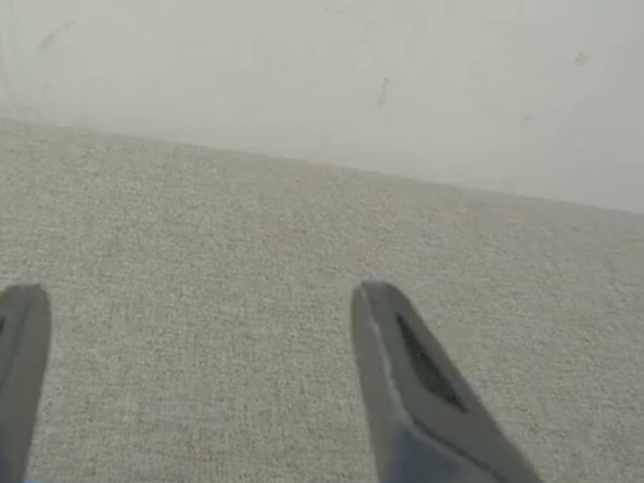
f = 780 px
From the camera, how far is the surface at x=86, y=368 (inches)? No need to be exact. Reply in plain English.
Estimated at 9 inches.
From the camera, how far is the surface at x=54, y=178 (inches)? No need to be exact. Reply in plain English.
Estimated at 13 inches.
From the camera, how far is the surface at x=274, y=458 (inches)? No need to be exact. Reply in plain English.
Estimated at 9 inches.
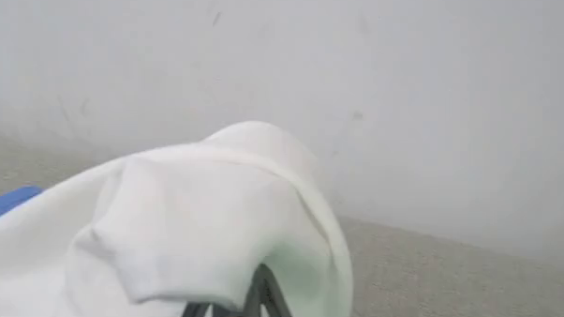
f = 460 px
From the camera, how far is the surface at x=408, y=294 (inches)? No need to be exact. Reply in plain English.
Estimated at 13 inches.
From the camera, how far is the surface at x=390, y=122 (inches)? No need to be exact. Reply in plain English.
Estimated at 19 inches.
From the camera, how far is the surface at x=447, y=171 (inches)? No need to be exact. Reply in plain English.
Estimated at 19 inches.
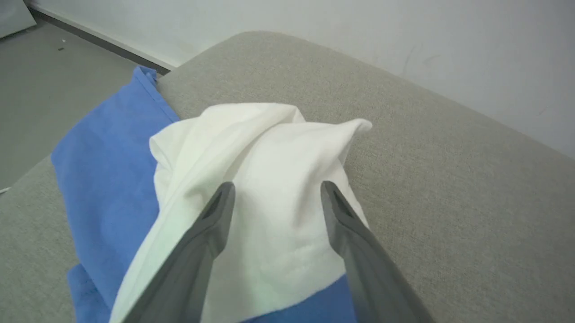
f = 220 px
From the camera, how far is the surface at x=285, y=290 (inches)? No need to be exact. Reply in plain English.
Estimated at 4 inches.
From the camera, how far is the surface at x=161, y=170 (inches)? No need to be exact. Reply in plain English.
Estimated at 6 inches.
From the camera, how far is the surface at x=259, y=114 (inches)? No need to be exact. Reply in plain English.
Estimated at 6 inches.
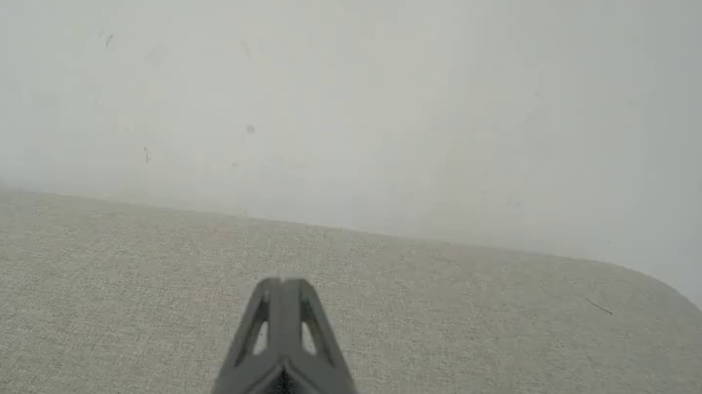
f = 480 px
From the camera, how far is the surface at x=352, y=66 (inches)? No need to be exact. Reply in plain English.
Estimated at 20 inches.
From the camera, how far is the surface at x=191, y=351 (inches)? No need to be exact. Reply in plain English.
Estimated at 11 inches.
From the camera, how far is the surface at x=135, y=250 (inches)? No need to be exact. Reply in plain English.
Estimated at 14 inches.
